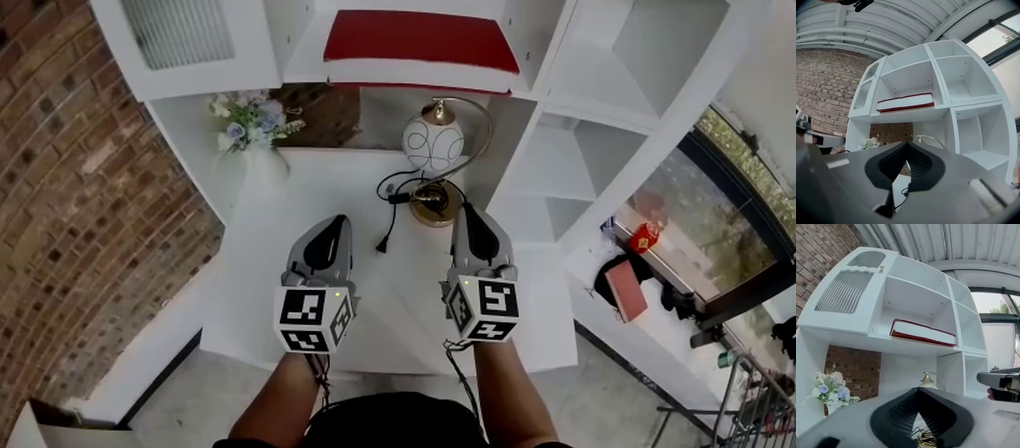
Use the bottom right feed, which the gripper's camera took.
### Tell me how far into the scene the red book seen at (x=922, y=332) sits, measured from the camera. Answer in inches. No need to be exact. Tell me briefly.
Along the camera's viewing axis, the red book seen at (x=922, y=332) is 12 in out.

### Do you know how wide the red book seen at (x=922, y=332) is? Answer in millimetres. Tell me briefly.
The red book seen at (x=922, y=332) is approximately 60 mm in width.

